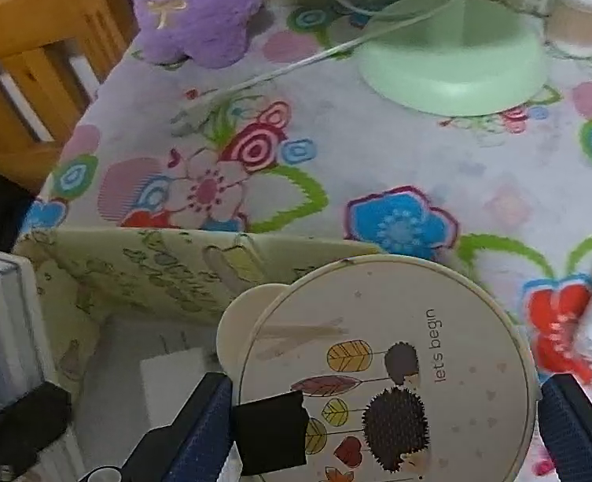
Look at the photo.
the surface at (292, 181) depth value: 0.35 metres
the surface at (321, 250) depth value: 0.20 metres
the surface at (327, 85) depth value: 0.40 metres
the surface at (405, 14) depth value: 0.40 metres
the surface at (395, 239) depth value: 0.30 metres
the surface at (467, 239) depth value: 0.29 metres
